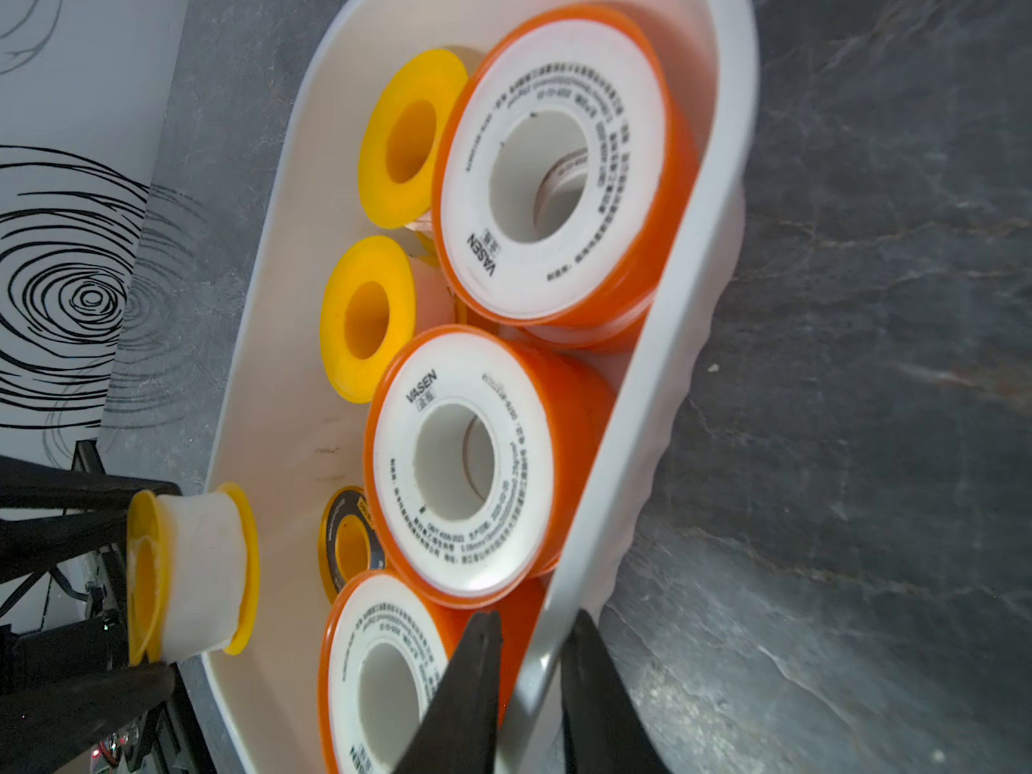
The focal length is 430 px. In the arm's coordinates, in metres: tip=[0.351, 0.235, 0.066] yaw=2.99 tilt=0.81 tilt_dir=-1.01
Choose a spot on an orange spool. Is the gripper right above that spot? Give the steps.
Orange spool: pixel (487, 412)
Spot straight below the gripper: (631, 569)
Gap right in the picture ≈ -0.018 m
Gap up in the picture ≈ 0.045 m
Picture right, in the arm's axes = (cos(yaw), sin(yaw)) = (cos(2.99), sin(2.99)) = (-0.989, 0.151)
Picture up, in the arm's axes = (-sin(yaw), cos(yaw)) = (-0.151, -0.989)
Move = gap right * picture right + gap up * picture up = -0.018 * (-0.989, 0.151) + 0.045 * (-0.151, -0.989) = (0.011, -0.047) m
New position = tip + move = (0.351, 0.235) + (0.011, -0.047) = (0.362, 0.188) m
Distance to move = sqrt(0.011^2 + (-0.047)^2) = 0.048 m
Lined up (within 0.02 m)? 0.048 >= 0.02, so no
